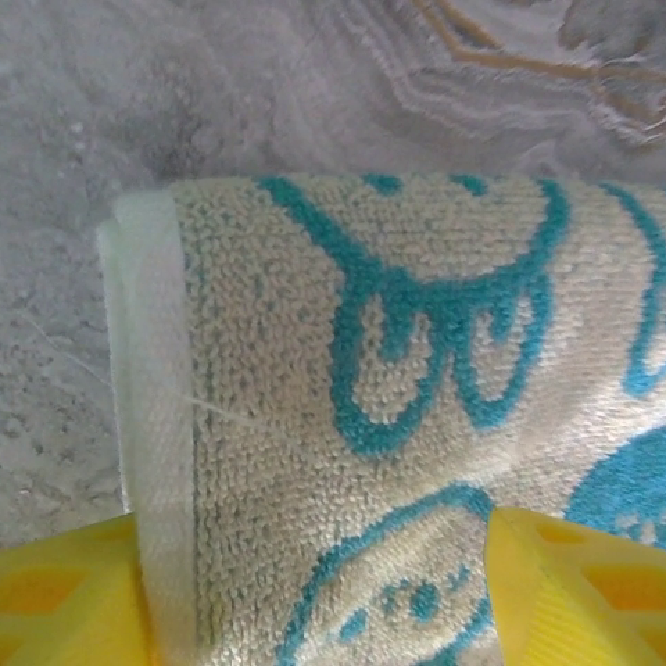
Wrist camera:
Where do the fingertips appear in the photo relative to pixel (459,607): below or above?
Above.
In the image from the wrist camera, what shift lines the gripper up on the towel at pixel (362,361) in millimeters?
4mm right, then 35mm up.
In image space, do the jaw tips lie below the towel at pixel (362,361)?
Yes.
